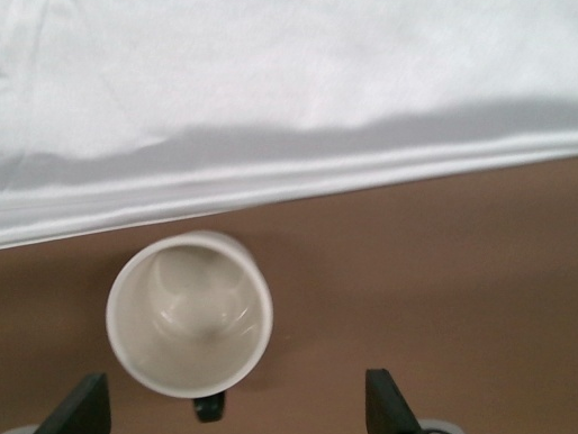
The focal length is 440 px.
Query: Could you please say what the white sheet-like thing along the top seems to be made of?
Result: It seems to be fabric.
Query: What's the distance to the mug at <189, 314> from the camera position?
Result: 0.322 m.
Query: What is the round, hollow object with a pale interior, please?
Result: It is a mug, seen from above.
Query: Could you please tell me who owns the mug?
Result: Sorry, the photo can't show that.
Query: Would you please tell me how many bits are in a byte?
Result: Eight bits.
